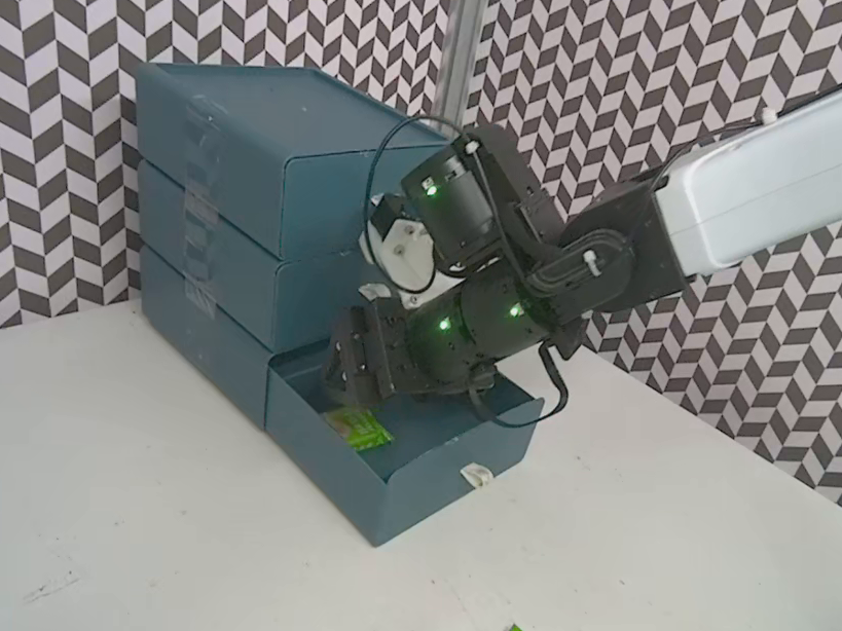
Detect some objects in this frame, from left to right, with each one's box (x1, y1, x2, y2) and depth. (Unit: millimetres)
blue drawer box: [136, 64, 444, 261], 483 mm
blue drawer box: [141, 247, 272, 429], 609 mm
blue drawer box: [266, 349, 543, 546], 500 mm

